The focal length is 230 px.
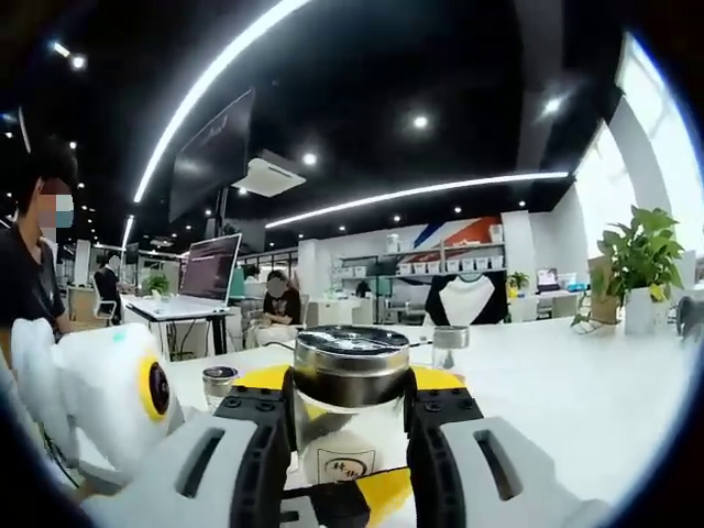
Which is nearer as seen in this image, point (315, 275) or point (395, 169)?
point (395, 169)

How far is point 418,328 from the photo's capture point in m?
0.991

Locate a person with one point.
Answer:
(33,264)

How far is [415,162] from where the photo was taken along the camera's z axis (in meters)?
3.389

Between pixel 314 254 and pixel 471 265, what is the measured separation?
3.700 meters

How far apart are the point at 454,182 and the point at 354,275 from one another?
10.825 ft

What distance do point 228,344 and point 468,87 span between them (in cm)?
358.5

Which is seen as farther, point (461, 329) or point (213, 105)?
point (213, 105)

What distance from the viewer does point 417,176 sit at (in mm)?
3812

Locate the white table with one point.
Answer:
(572,384)

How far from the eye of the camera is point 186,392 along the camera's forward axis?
279 millimetres

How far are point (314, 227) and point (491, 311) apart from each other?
5321 mm

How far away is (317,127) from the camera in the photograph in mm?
2597

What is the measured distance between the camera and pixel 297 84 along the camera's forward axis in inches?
72.51

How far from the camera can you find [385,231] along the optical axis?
19.205 ft

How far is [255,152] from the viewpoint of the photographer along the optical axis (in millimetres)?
2628

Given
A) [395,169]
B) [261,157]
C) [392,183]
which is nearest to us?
[261,157]

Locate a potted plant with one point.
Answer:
(644, 259)

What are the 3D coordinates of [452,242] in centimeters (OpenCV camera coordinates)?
(238.3, -49.4, 497.3)

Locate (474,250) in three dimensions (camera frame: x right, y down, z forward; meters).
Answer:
(2.748, -0.300, 4.562)

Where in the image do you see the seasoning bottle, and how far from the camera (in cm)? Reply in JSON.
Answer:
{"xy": [350, 372], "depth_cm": 8.4}
